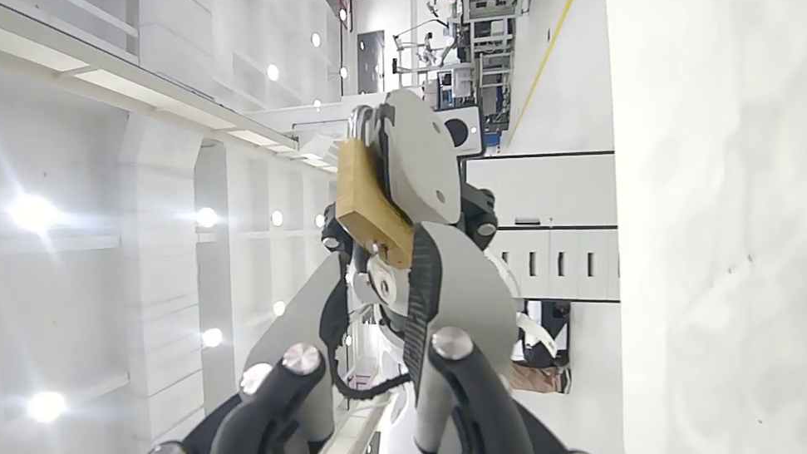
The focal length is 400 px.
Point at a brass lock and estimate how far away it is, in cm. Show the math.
Pixel: (366, 205)
Opposite edges: (341, 223), (386, 198)
Apparent size = √((386 - 341)² + (223 - 198)²) = 51 px
Actual size ≈ 2.3 cm
Depth = focal length × actual size / apparent size = 400 × 2.3 / 51 = 18.0 cm
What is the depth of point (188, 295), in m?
4.629
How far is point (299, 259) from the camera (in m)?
6.850
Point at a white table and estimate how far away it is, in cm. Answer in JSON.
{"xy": [750, 209], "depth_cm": 27.6}
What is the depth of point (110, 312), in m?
3.957
